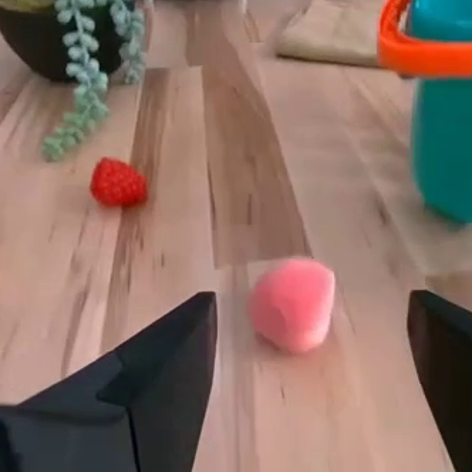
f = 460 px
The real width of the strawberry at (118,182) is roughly 0.025 metres.
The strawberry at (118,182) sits 0.222 metres from the camera.
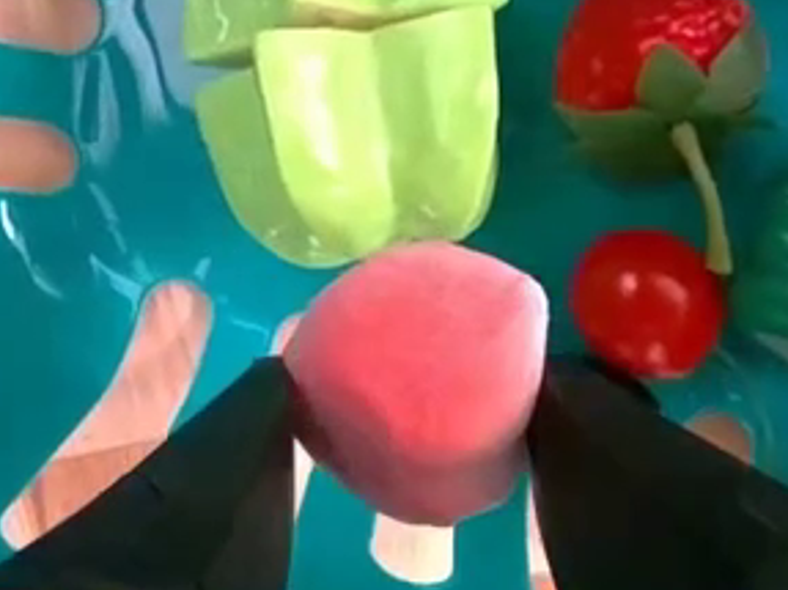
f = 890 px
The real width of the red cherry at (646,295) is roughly 0.024 metres.
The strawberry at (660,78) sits 0.125 metres from the camera.
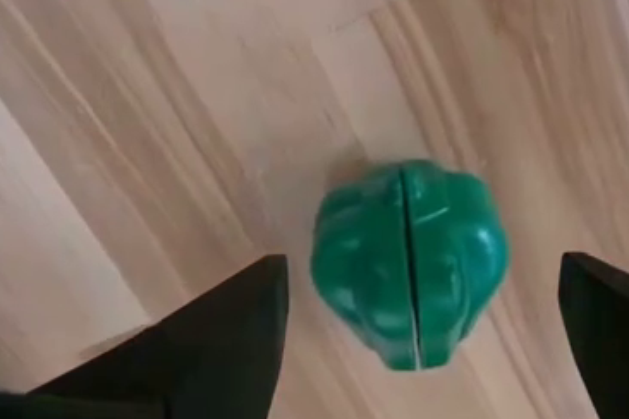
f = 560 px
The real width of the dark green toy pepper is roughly 0.048 metres.
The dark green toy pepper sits 0.126 metres from the camera.
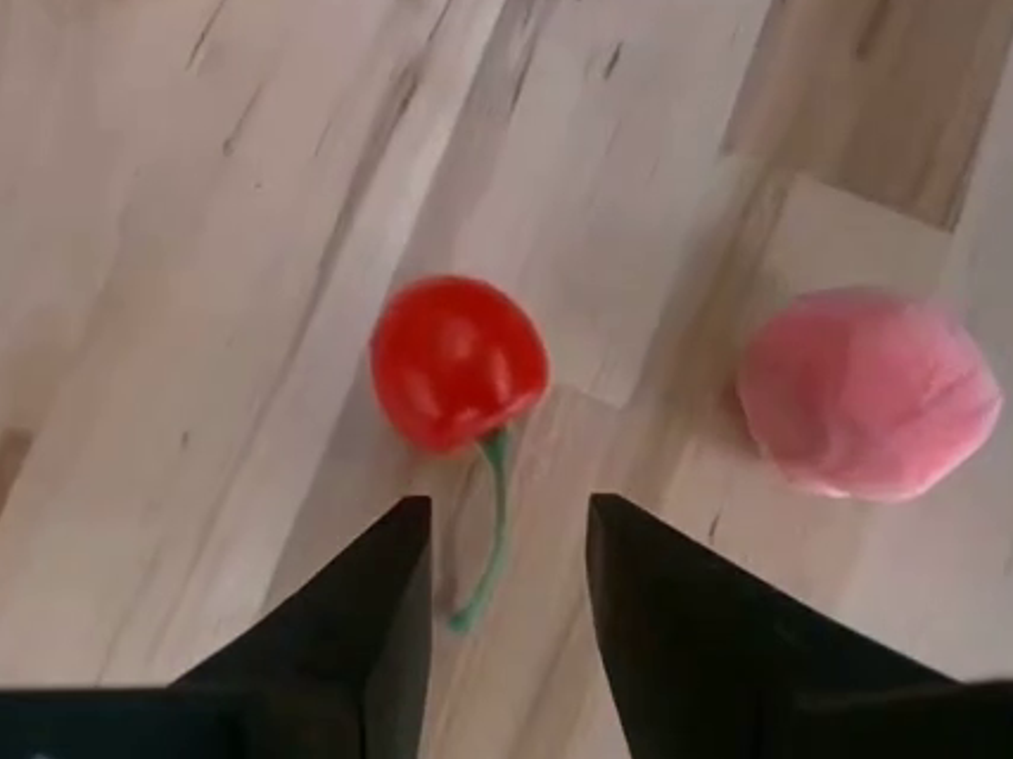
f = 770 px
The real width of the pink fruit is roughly 0.030 metres.
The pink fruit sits 0.102 metres from the camera.
